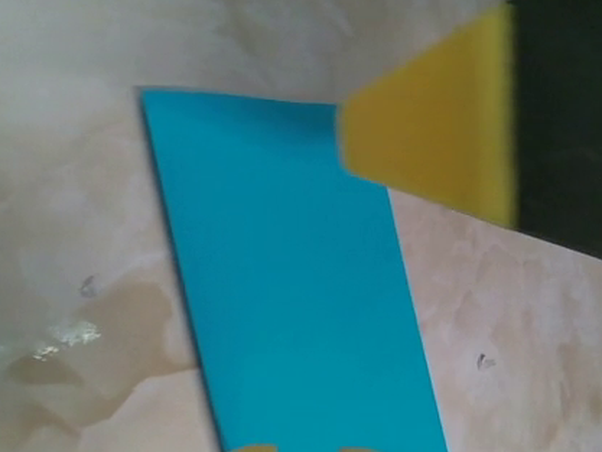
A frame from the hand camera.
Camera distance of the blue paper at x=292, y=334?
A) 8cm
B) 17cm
B
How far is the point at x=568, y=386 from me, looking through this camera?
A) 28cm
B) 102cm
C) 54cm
A
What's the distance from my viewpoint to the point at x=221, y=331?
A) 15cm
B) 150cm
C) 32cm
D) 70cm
A
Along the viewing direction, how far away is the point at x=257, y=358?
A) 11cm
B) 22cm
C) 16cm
C
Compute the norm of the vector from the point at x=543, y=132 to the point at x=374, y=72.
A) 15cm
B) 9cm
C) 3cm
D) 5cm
A
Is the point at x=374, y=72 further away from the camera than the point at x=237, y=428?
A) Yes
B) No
A
